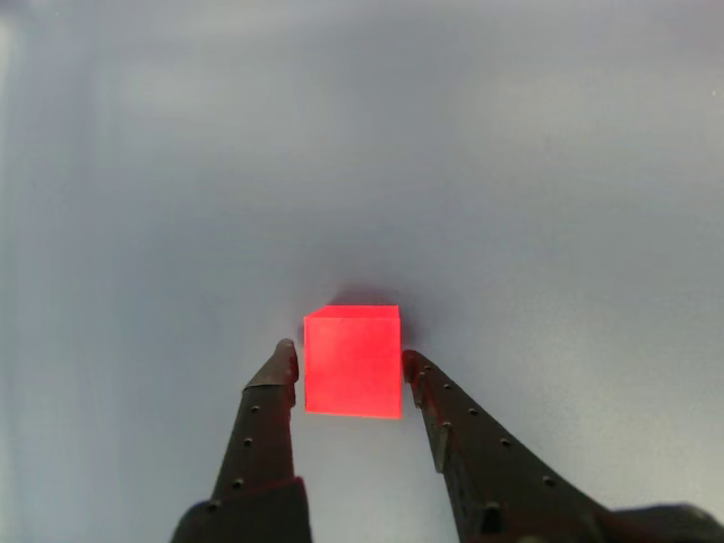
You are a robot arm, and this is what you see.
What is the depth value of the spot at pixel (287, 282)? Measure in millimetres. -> 144 millimetres.
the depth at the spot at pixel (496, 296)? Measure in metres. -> 0.138 metres.
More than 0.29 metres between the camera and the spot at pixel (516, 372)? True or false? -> False.
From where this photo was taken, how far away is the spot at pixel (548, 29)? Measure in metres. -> 0.128 metres.
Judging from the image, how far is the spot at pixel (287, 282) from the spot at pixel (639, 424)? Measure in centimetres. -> 19.3 centimetres.
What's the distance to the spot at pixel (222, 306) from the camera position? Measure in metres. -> 0.146 metres.
